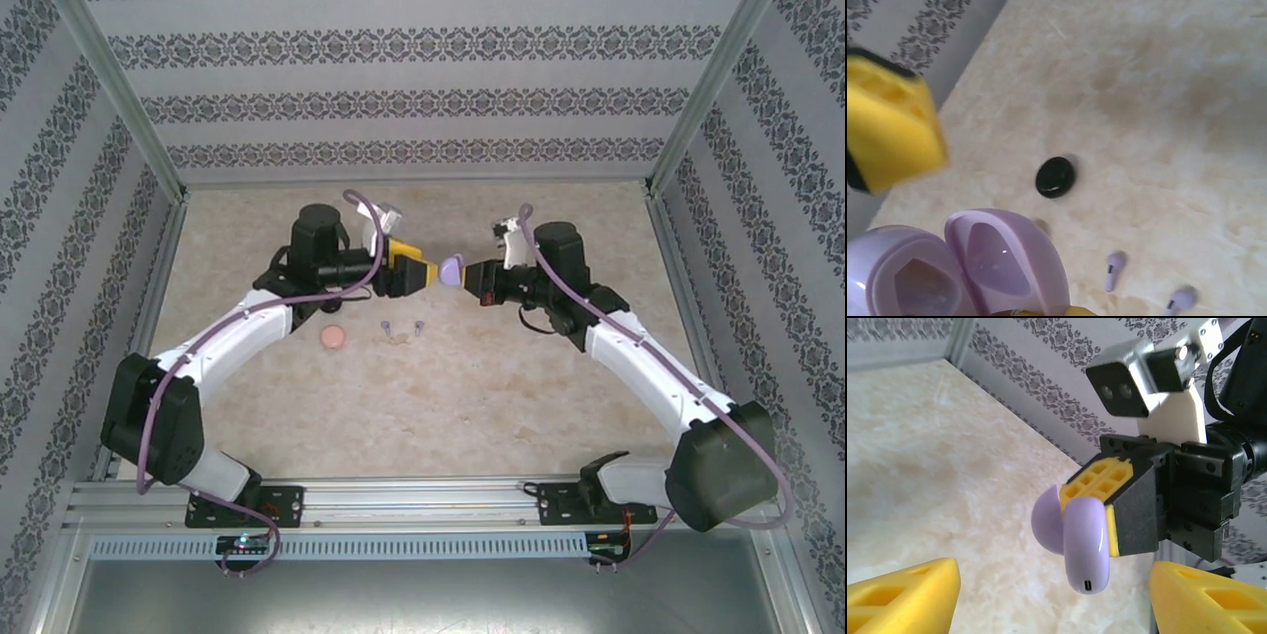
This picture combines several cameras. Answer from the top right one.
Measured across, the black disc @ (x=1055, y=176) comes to 0.05 m.
